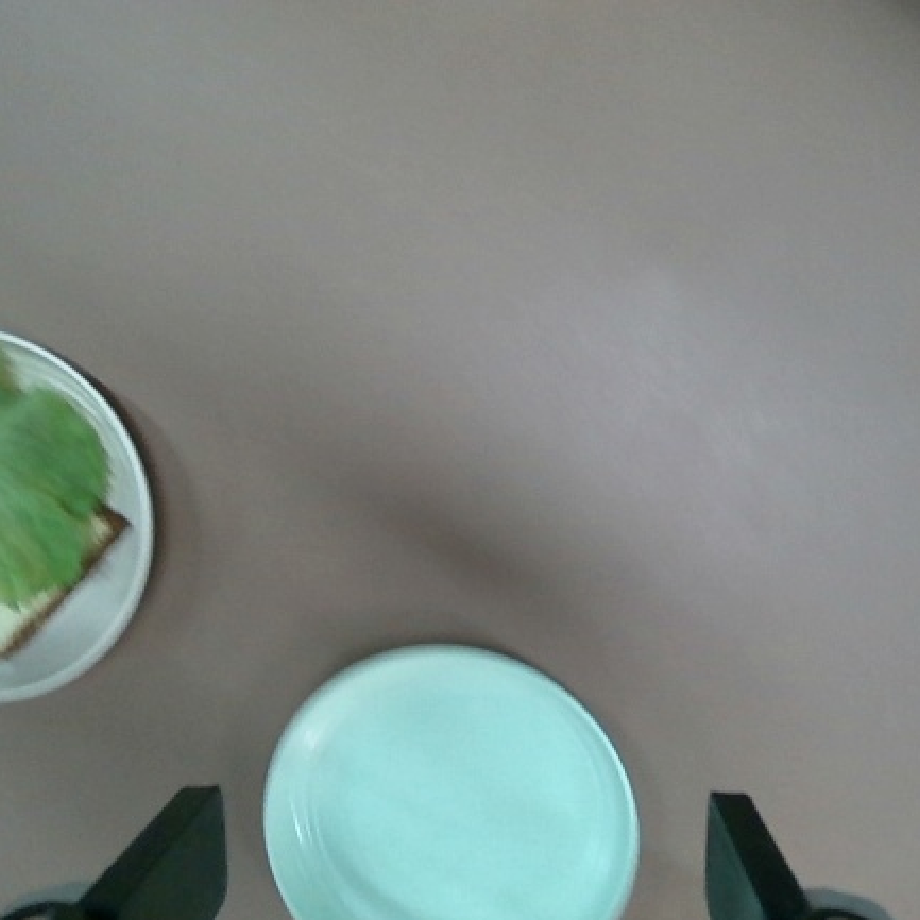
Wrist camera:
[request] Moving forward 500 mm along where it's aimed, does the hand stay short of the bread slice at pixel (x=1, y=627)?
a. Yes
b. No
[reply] b
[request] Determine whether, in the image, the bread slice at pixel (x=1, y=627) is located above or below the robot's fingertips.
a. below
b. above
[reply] b
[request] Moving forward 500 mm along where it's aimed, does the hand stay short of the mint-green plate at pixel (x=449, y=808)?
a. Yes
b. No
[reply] b
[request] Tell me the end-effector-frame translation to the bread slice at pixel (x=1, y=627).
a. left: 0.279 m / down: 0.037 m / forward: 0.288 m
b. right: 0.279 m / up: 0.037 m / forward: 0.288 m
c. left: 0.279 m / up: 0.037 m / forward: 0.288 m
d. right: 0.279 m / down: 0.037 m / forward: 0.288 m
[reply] a
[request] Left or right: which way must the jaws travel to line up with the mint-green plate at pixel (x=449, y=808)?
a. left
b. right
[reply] a
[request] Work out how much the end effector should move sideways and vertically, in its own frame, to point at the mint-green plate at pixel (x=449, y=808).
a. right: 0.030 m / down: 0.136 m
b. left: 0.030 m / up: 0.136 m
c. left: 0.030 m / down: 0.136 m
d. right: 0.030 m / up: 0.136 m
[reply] c
